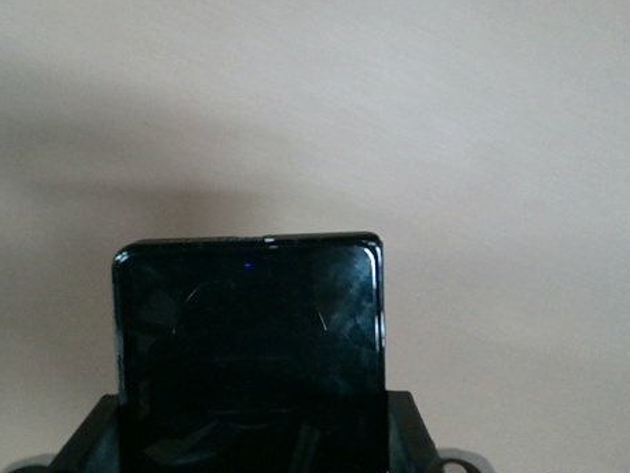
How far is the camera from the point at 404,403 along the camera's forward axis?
14.7 cm

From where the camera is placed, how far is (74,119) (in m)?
0.220

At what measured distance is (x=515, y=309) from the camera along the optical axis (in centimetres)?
28.1

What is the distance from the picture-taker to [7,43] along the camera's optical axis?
20.8cm

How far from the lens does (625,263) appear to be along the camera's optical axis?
28.7cm

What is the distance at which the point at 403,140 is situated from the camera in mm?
249

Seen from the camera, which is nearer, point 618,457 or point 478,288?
point 478,288

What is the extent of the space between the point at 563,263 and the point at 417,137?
0.105 m

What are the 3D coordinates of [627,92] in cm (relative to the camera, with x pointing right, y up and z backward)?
(15.5, 7.1, -26.4)

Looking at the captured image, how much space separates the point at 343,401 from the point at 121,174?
5.66 inches

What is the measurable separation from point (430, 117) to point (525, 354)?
0.137 m

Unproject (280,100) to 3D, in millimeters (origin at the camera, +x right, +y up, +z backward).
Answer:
(-16, 61, -234)

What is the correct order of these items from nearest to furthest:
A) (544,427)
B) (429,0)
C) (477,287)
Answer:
(429,0) → (477,287) → (544,427)

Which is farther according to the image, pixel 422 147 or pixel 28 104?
pixel 422 147

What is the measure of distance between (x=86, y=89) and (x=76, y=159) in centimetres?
3.0

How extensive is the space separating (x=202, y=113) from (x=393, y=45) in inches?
3.60

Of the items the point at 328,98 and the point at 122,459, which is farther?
the point at 328,98

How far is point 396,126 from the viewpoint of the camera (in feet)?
0.810

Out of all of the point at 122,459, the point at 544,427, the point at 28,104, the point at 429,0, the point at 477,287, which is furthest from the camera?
the point at 544,427

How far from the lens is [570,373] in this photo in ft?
0.974

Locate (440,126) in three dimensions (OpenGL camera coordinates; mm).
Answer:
(59, 52, -251)

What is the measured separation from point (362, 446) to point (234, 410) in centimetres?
3.6

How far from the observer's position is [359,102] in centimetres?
24.1
